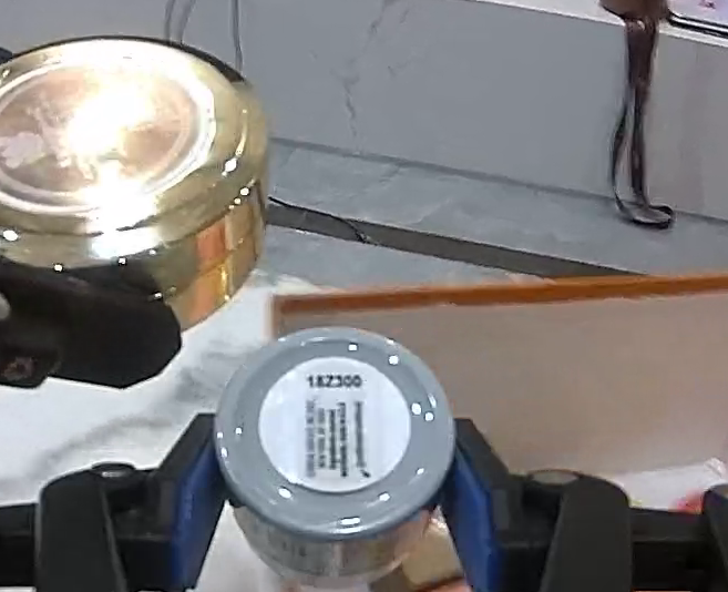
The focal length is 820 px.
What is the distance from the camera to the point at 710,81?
3.856 feet

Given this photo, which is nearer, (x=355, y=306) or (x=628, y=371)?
(x=355, y=306)

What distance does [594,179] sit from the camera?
4.335ft

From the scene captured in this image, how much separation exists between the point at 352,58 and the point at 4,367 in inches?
50.08

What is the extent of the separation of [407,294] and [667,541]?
0.193m

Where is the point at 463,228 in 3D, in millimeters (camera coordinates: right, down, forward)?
(151, -101, 1255)

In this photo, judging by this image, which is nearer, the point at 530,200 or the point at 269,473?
the point at 269,473

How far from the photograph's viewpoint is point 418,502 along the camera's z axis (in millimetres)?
120

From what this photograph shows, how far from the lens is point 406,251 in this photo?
3.960 feet

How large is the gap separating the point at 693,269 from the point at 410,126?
0.515m

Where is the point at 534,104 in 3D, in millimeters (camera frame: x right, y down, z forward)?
(272, -301, 1278)

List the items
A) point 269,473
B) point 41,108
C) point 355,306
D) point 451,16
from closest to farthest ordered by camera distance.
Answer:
point 269,473 < point 41,108 < point 355,306 < point 451,16

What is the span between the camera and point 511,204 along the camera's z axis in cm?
131.5

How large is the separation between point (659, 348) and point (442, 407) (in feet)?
0.690

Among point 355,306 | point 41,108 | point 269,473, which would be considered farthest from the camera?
point 355,306

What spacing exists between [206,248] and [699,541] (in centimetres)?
9.1

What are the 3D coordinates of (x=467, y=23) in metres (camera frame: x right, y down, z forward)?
(0.161, -0.418, 1.232)

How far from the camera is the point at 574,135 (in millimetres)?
1287

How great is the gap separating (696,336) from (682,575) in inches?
9.55

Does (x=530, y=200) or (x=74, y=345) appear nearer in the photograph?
(x=74, y=345)

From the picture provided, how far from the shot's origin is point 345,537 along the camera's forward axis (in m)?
0.117

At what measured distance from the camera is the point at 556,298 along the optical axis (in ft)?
0.950

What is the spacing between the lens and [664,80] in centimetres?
119.8
